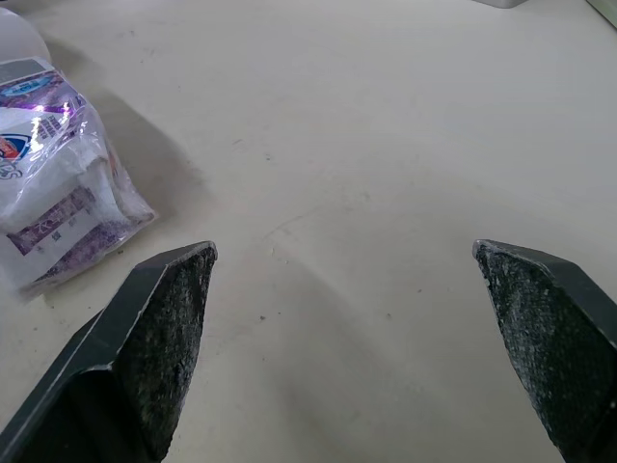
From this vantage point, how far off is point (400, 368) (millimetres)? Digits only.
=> 108
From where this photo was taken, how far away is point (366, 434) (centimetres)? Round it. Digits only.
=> 10
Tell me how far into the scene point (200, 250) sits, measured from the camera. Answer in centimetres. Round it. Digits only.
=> 9
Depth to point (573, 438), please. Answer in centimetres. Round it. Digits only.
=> 6
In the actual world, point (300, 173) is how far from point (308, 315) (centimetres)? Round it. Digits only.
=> 8
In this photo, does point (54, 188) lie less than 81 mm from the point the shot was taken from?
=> No.
